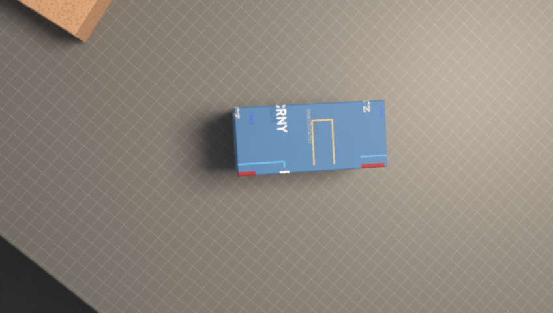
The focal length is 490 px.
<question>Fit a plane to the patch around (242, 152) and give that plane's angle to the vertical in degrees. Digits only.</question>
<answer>90</answer>
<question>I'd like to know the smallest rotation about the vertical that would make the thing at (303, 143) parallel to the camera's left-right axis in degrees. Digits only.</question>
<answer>3</answer>
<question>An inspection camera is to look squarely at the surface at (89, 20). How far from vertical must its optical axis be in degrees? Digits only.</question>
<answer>90</answer>
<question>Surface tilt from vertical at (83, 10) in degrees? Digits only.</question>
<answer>90</answer>
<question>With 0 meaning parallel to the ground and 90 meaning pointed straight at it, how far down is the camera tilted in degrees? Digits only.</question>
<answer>83</answer>
